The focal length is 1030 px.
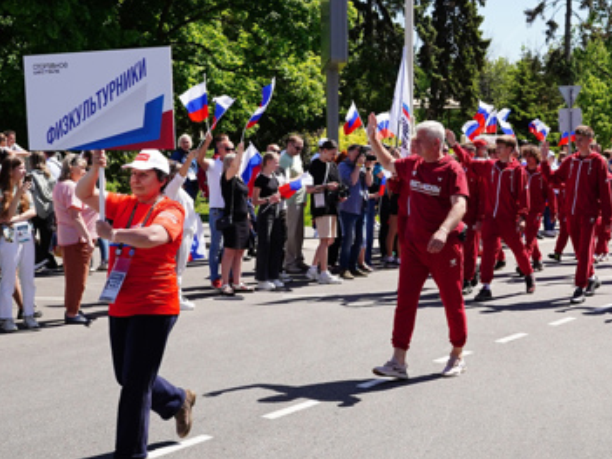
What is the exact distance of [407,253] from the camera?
839 centimetres

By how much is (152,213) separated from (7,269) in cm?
563

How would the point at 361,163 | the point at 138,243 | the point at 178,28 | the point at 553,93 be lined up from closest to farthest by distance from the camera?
the point at 138,243 < the point at 361,163 < the point at 178,28 < the point at 553,93

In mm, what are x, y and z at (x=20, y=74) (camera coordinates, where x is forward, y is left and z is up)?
(21907, 5801, 3183)

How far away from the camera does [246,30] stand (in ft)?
89.1

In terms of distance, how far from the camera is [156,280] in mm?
5973

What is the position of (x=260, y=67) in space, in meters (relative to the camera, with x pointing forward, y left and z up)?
(27.16, 1.15, 4.23)

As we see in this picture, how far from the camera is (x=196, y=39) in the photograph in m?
27.1

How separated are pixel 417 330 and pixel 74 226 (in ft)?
12.8

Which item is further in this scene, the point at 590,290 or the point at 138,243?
the point at 590,290

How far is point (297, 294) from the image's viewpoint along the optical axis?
45.3 feet

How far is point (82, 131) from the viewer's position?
1164cm

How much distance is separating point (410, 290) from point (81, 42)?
14.3 meters

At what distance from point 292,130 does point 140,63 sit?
956 inches

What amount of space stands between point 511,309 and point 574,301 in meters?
1.03

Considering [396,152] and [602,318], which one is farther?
[396,152]

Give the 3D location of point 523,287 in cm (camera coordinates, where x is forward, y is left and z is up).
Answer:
(1432, -308, -82)

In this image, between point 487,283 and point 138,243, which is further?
point 487,283

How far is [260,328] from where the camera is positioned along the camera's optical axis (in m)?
10.9

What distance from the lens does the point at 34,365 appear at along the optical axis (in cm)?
926

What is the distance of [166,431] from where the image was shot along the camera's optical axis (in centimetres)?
689

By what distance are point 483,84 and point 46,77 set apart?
66.2 metres

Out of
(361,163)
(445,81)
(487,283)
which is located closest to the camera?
(487,283)
